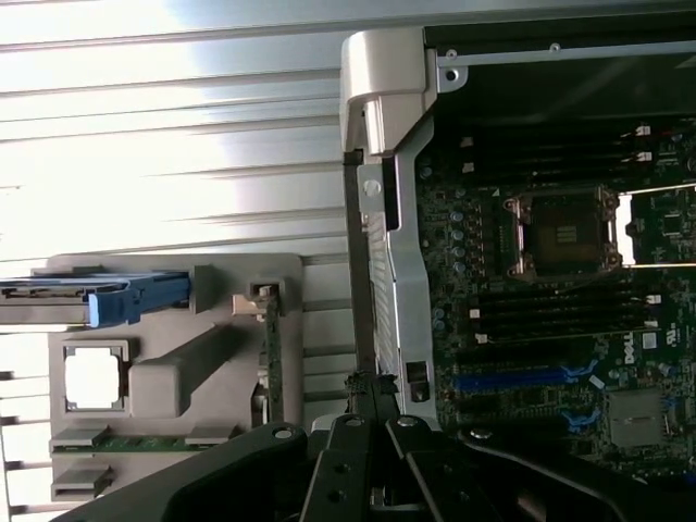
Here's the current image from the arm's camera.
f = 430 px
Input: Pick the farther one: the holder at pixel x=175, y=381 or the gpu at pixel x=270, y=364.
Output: the gpu
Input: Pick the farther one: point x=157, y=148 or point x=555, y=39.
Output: point x=157, y=148
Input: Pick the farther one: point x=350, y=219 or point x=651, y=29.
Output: point x=350, y=219
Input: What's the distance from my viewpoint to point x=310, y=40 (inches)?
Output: approximately 14 inches
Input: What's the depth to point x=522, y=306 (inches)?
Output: approximately 14 inches
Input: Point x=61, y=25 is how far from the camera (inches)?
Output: approximately 14 inches
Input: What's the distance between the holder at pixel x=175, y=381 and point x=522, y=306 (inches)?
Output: approximately 11 inches
